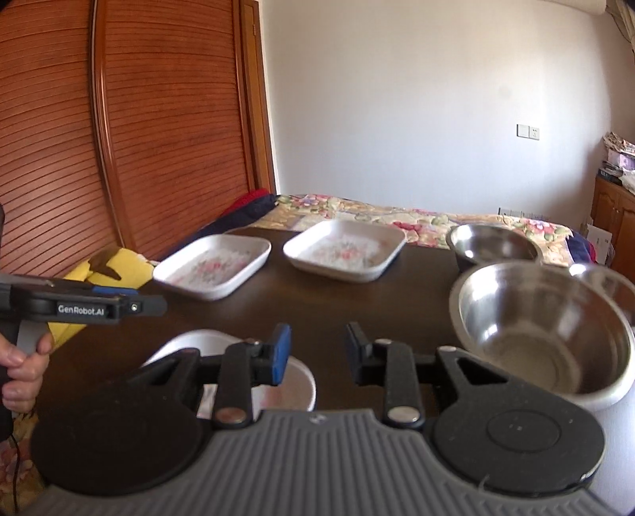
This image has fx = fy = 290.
In terms of distance to the camera, between the surface at (258, 323) and the small bowl near (492, 243) the larger belongs to the small bowl near (492, 243).
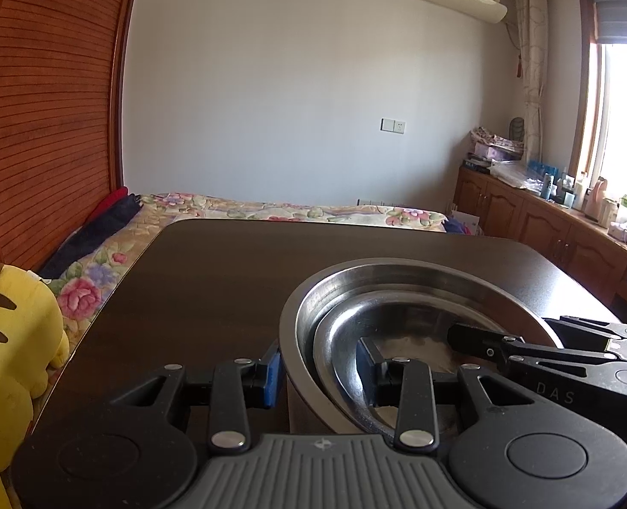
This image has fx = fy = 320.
In terms of distance to the camera, between the large outer bowl near (407, 270) and the dark wooden table near (235, 275) the larger belongs to the dark wooden table.
